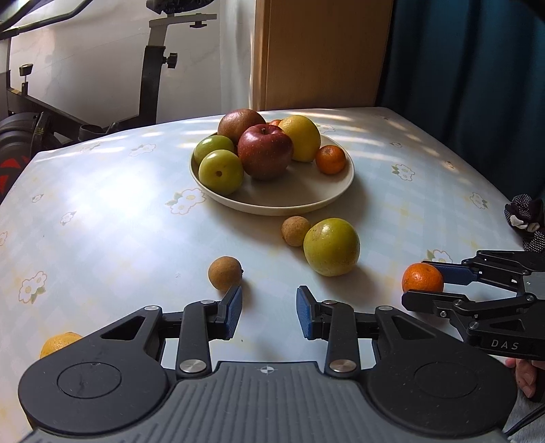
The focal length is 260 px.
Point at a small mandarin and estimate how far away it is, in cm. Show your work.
Pixel: (330, 159)
Edge pixels: (314, 160), (346, 160)
Span in pixels = 346 - 314 = 32 px
True span: about 3.9 cm
Depth = focal length * true span / span in pixels = 260 * 3.9 / 32 = 31.7 cm
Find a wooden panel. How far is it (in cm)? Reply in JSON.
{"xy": [320, 51], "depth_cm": 44.2}
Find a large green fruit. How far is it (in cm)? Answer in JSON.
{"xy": [331, 247], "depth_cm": 18.5}
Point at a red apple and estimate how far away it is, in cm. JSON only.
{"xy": [265, 152], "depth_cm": 24.7}
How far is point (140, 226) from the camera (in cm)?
24.1
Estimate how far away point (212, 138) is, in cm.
27.6
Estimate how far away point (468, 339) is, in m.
0.115
